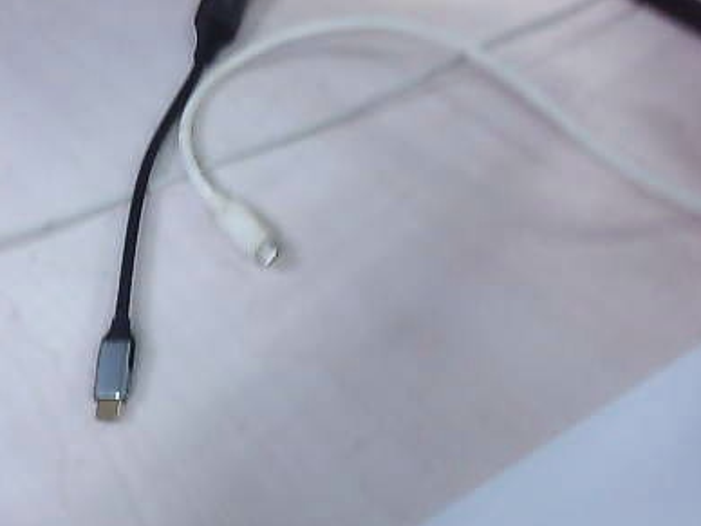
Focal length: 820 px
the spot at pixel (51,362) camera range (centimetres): 28
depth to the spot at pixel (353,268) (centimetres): 30
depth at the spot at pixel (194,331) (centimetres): 28
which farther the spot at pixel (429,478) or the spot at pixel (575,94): spot at pixel (575,94)
